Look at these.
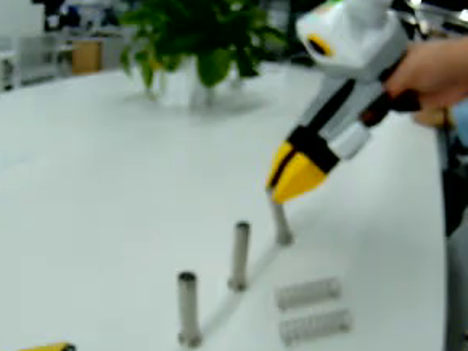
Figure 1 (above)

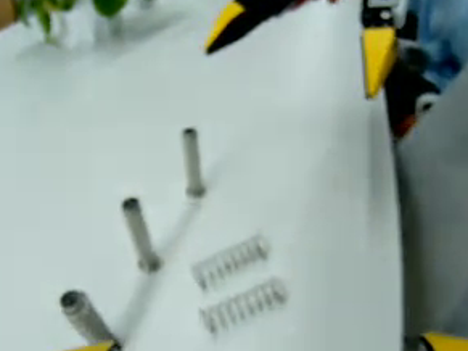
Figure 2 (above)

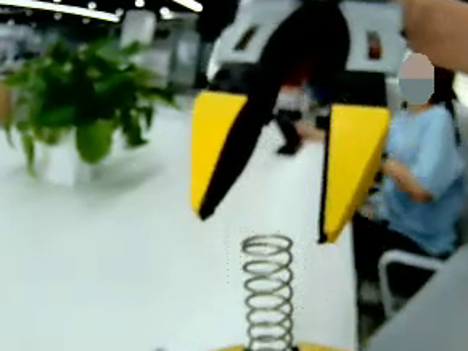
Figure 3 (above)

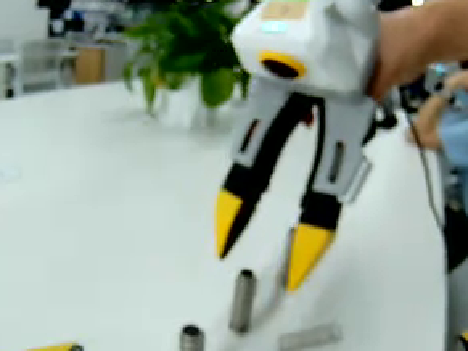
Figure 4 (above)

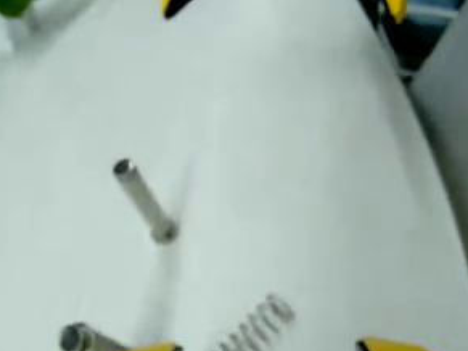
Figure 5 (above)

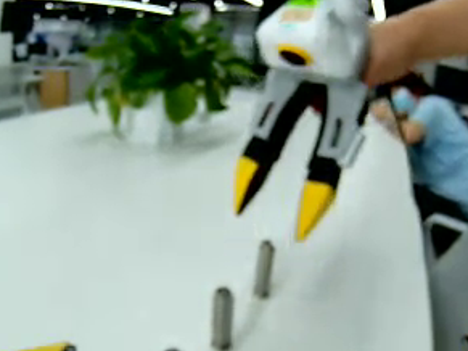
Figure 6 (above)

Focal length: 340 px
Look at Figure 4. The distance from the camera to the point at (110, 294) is 27.1cm.
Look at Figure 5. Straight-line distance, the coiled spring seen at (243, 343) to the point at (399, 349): 8.2cm.
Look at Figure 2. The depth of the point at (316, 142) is 34.0cm.
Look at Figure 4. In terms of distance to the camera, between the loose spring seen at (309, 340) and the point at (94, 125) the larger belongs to the point at (94, 125).
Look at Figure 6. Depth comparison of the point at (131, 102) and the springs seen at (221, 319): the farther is the point at (131, 102).
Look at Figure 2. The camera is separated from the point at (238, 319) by 19.6cm.
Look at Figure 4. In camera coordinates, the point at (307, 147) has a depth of 75.1cm.
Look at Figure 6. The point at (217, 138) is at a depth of 86.1cm.
